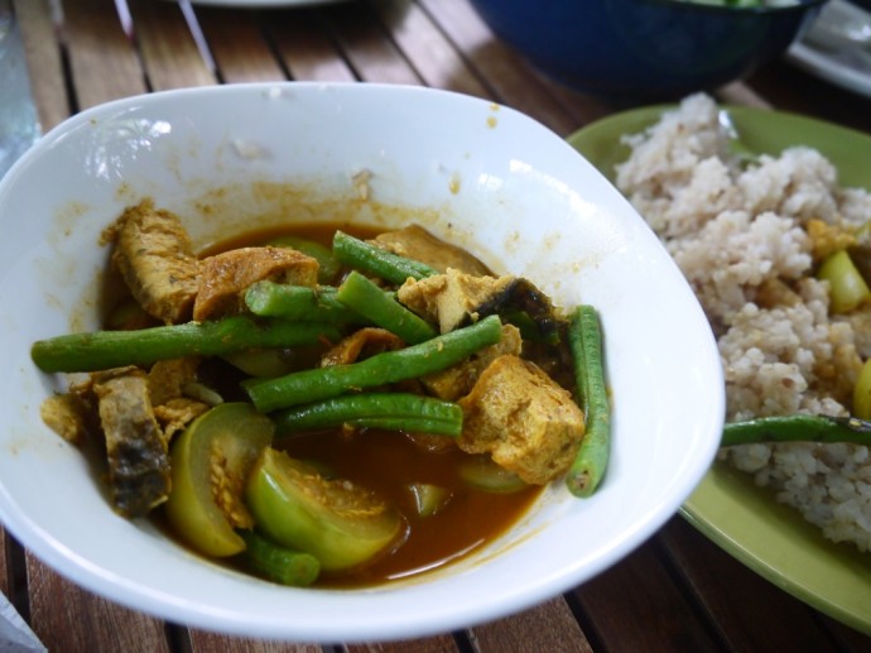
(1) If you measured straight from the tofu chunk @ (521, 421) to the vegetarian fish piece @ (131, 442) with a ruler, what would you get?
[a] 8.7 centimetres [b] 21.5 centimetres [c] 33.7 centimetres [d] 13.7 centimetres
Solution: a
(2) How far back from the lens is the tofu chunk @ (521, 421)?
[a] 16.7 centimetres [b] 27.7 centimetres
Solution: b
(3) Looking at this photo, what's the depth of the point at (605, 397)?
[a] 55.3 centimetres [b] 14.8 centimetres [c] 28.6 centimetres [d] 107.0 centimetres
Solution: c
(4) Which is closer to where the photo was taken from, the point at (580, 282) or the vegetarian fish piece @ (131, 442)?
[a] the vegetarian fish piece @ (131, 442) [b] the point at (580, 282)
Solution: a
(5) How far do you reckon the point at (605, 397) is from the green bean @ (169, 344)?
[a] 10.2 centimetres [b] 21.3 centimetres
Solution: a
